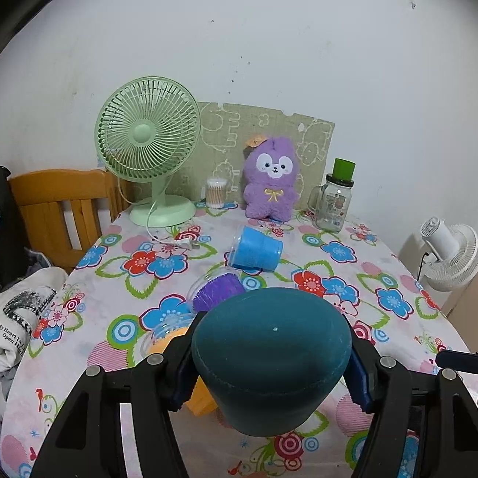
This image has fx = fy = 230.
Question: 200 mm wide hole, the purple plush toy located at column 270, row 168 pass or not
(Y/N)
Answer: Y

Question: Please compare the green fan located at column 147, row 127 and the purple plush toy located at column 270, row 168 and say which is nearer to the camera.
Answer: green fan

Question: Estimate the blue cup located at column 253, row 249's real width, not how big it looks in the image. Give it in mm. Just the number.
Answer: 78

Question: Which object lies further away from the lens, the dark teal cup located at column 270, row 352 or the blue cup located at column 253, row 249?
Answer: blue cup

